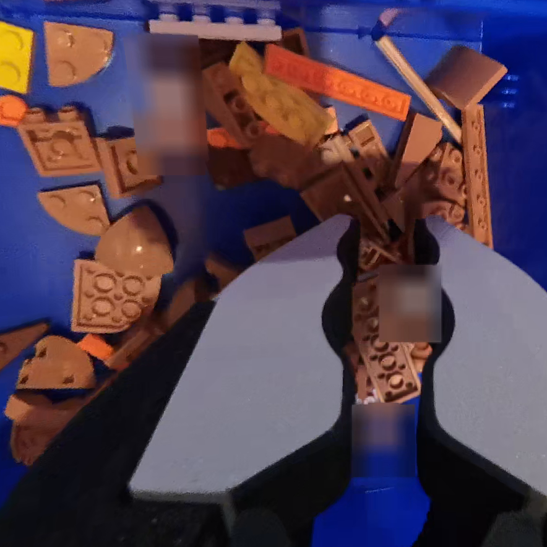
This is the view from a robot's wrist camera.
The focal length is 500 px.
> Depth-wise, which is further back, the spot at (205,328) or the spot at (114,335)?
the spot at (114,335)
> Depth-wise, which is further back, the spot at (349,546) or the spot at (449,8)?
the spot at (349,546)
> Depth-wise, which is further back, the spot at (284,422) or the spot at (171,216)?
the spot at (171,216)
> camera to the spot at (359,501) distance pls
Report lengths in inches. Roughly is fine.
~8 in
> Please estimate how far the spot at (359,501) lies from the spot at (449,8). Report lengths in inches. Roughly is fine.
~8 in
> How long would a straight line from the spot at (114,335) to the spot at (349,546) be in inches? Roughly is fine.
~5 in
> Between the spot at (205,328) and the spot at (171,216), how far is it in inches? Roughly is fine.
~3 in
